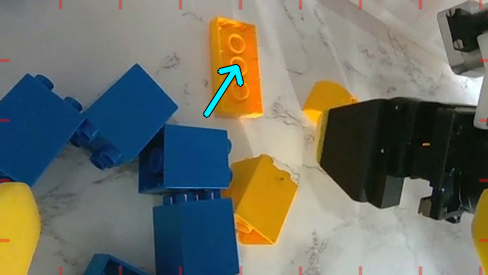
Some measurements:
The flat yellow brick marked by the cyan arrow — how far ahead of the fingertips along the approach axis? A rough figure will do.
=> 183 mm
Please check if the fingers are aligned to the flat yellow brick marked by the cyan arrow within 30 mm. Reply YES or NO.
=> NO
